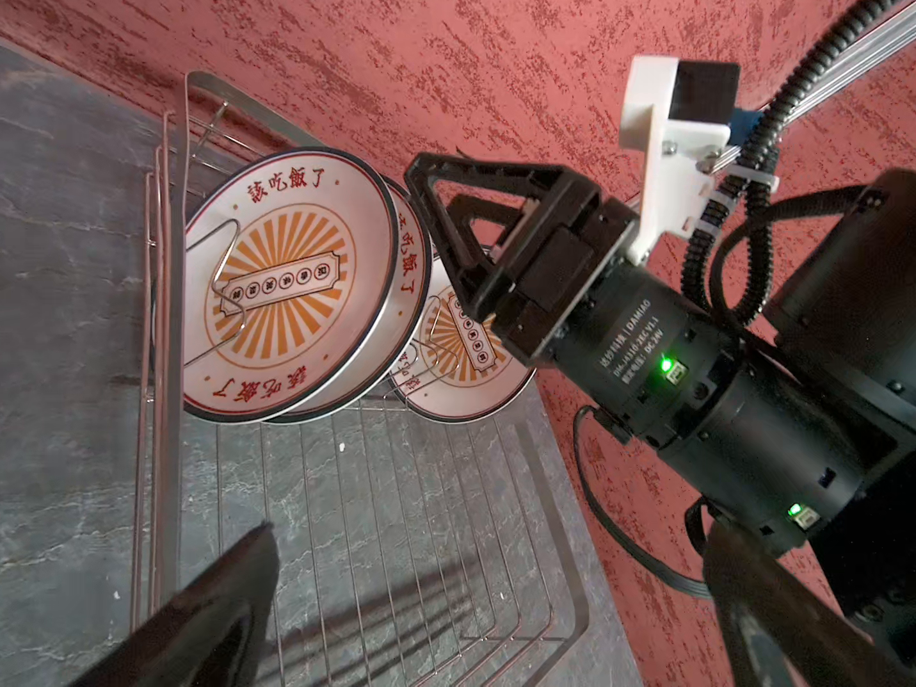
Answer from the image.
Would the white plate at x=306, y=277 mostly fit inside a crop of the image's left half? yes
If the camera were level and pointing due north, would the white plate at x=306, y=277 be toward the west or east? west
